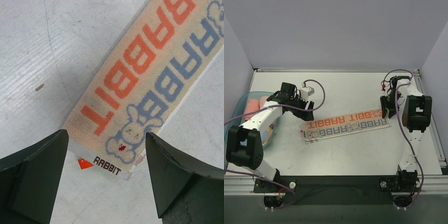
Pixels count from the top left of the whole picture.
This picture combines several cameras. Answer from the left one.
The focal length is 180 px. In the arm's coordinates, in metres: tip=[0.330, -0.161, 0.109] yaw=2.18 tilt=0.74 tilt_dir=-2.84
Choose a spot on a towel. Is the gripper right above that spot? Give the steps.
Towel: pixel (150, 79)
Where the gripper would land: (89, 114)
Error right in the image ≈ 0.083 m
Error up in the image ≈ 0.044 m
Image right, in the arm's axes = (cos(yaw), sin(yaw)) = (cos(2.18), sin(2.18)) = (-0.572, 0.820)
Image up, in the arm's axes = (-sin(yaw), cos(yaw)) = (-0.820, -0.572)
Move = error right × image right + error up × image up = 0.083 × (-0.572, 0.820) + 0.044 × (-0.820, -0.572) = (-0.084, 0.043) m
Goal = tip + move = (0.330, -0.161) + (-0.084, 0.043) = (0.246, -0.118) m
Length of the move = √((-0.084)² + 0.043²) = 0.094 m
Lined up (within 0.02 m)? 0.094 ≥ 0.02, so no
